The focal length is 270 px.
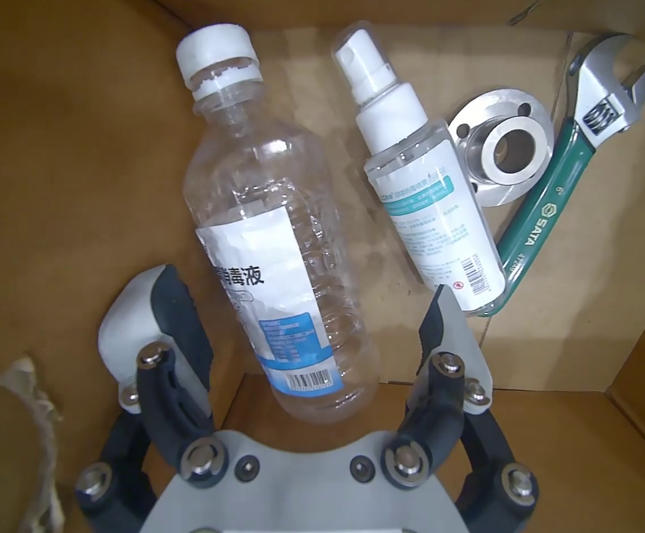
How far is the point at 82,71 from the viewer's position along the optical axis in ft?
0.250

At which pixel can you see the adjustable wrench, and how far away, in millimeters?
(555, 203), 142 millimeters

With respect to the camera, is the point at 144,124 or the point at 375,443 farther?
the point at 144,124

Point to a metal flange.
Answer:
[502,145]

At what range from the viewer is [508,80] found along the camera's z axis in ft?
0.429

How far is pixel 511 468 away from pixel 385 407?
0.492 feet

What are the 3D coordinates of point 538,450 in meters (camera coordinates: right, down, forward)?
(0.138, 0.116, 0.162)

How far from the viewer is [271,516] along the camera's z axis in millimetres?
47

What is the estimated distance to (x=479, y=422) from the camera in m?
0.076

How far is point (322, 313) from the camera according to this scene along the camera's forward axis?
0.124 m

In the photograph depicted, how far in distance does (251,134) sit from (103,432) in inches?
4.87

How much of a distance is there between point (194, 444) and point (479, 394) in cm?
7.8

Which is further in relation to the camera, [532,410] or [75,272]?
[532,410]

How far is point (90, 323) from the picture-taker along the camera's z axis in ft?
0.271

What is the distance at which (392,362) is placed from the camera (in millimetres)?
208

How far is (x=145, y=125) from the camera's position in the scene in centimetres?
10.4

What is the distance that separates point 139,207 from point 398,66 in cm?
13.5

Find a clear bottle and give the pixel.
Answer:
(271, 230)

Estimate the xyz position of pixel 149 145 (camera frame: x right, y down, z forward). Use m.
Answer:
(-0.071, -0.050, 0.106)

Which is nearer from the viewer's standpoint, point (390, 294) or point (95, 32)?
point (95, 32)

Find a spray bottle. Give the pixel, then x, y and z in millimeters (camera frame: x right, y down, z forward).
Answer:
(424, 203), at (43, -27, 118)
